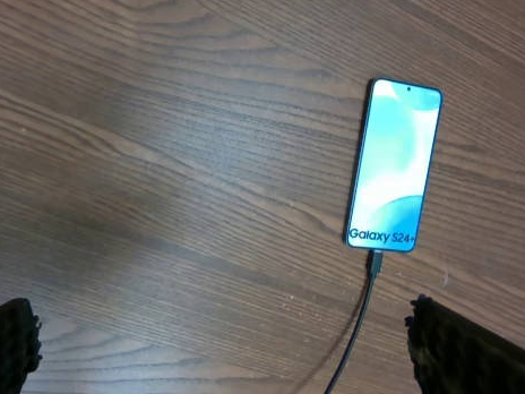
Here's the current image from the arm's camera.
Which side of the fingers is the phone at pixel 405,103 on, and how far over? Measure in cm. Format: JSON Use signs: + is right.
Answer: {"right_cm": 17.7}
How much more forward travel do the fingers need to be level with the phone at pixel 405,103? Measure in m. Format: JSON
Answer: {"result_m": 0.268}
